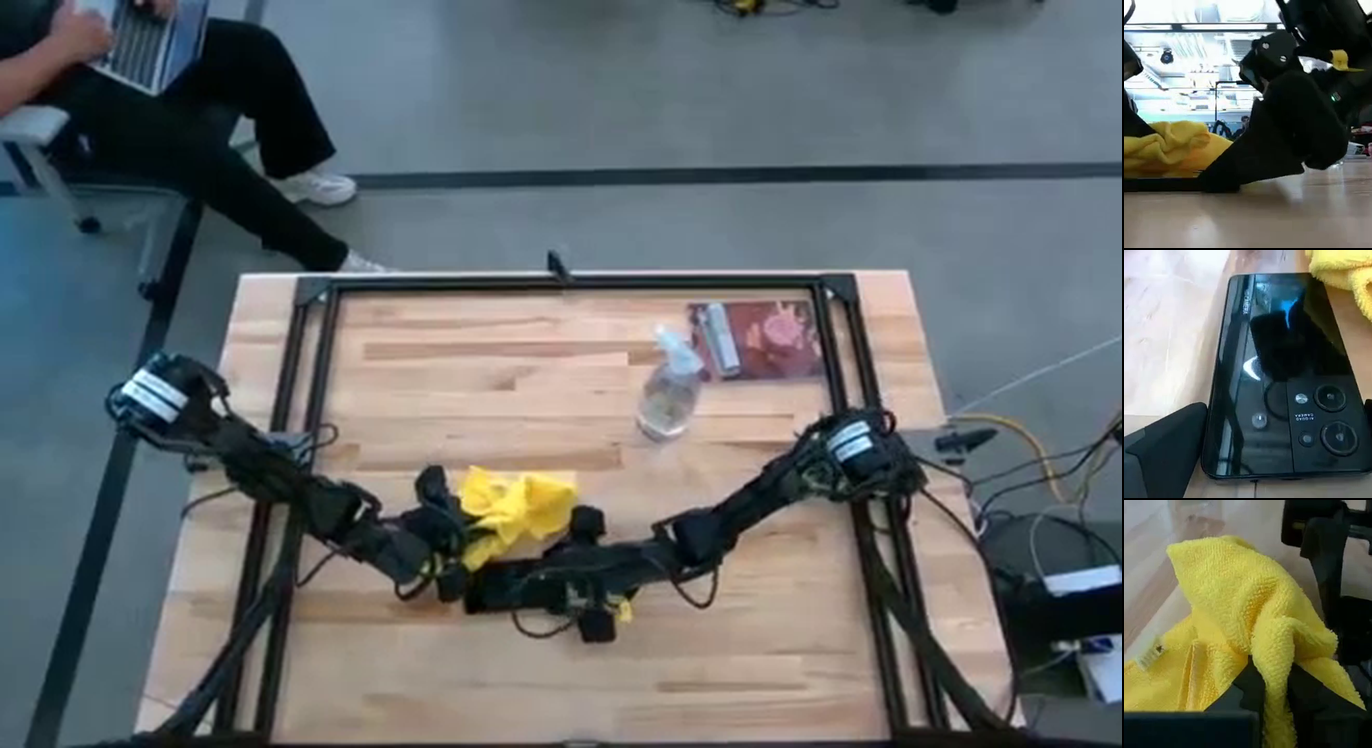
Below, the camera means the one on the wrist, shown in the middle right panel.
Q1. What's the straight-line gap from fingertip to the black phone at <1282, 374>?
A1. Looks like 2.0 centimetres.

